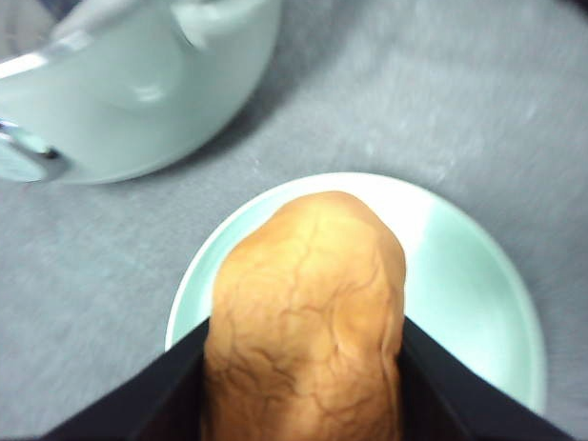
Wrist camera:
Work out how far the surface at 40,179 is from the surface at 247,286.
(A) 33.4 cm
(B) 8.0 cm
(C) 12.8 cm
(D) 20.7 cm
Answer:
D
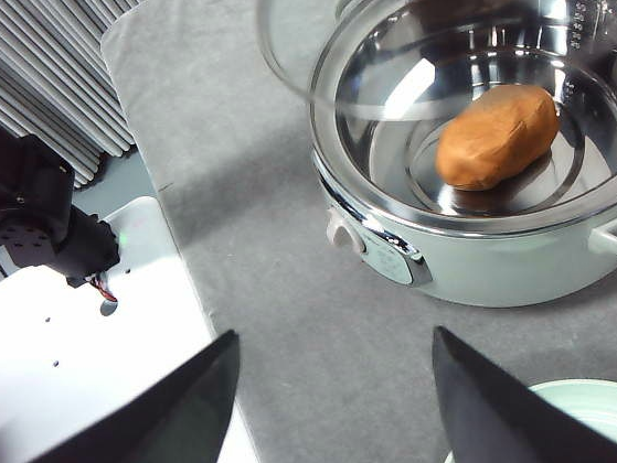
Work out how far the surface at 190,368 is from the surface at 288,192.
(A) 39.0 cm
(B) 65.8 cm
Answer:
A
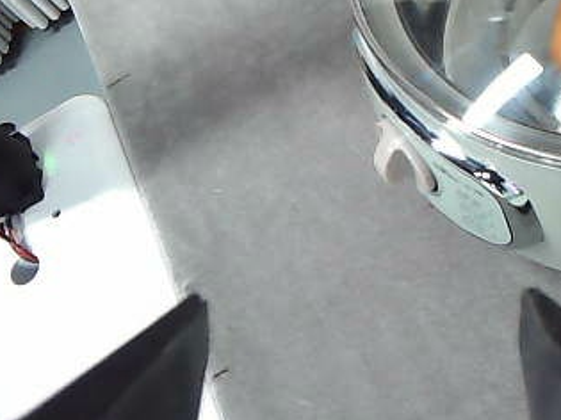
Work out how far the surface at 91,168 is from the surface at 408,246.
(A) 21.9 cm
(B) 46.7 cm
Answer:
A
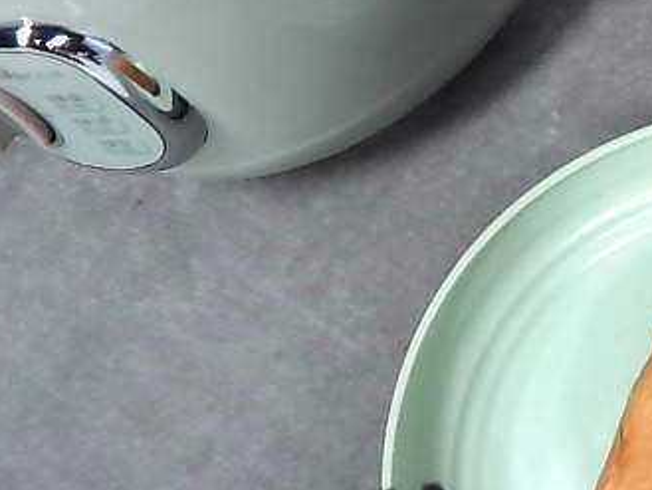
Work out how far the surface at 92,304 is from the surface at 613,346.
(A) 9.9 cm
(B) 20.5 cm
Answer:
B
